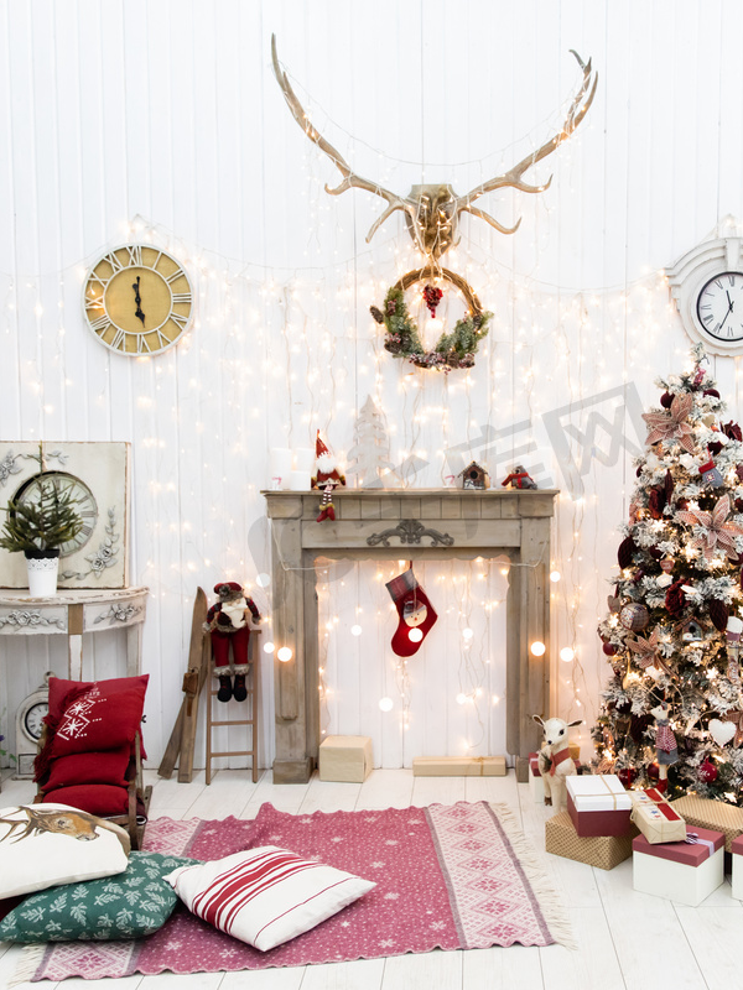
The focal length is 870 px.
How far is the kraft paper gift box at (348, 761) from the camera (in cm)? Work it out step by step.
Edge pixels: (318, 758), (372, 758)
Actual size: about 22.4 cm
Size in pixels = 372 - 318 = 54 px
Distance from the camera = focal length * actual size / size in pixels = 870 * 22.4 / 54 = 360.9 cm
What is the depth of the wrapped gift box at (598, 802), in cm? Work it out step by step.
Edge pixels: (566, 805), (631, 805)
Actual size: about 20.7 cm
Size in pixels = 631 - 566 = 65 px
Distance from the camera = focal length * actual size / size in pixels = 870 * 20.7 / 65 = 277.1 cm
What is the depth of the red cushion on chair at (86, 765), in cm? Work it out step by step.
Edge pixels: (40, 782), (126, 775)
Actual size: about 29.7 cm
Size in pixels = sqrt((126 - 40)^2 + (782 - 775)^2) = 86 px
Distance from the camera = focal length * actual size / size in pixels = 870 * 29.7 / 86 = 300.5 cm
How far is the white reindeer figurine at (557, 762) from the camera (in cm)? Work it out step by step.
Edge pixels: (568, 721), (558, 811)
Actual size: about 34.8 cm
Size in pixels = sqrt((568 - 558)^2 + (811 - 721)^2) = 91 px
Distance from the camera = focal length * actual size / size in pixels = 870 * 34.8 / 91 = 332.7 cm
